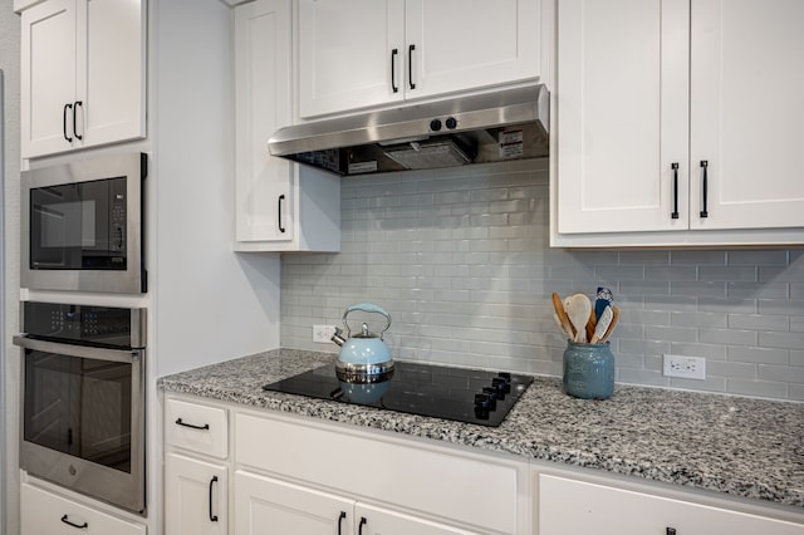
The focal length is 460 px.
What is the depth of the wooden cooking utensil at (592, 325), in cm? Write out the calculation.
Edges: (594, 309), (588, 342)
True size ≈ 10.9 cm
Size in pixels = √((594 − 588)² + (342 − 309)²) = 34 px
Distance from the camera = focal length × true size ÷ size in pixels = 460 × 10.9 ÷ 34 = 147.5 cm
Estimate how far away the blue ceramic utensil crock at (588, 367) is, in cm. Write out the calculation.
Edges: (588, 343), (588, 399)
True size ≈ 17.6 cm
Size in pixels = 399 − 343 = 56 px
Distance from the camera = focal length × true size ÷ size in pixels = 460 × 17.6 ÷ 56 = 144.6 cm
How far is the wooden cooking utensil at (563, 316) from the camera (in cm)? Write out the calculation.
Edges: (552, 293), (573, 340)
True size ≈ 17.0 cm
Size in pixels = √((573 − 552)² + (340 − 293)²) = 51 px
Distance from the camera = focal length × true size ÷ size in pixels = 460 × 17.0 ÷ 51 = 153.3 cm
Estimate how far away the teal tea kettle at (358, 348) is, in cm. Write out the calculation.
Edges: (362, 303), (362, 384)
True size ≈ 30.2 cm
Size in pixels = 384 − 303 = 81 px
Distance from the camera = focal length × true size ÷ size in pixels = 460 × 30.2 ÷ 81 = 171.5 cm
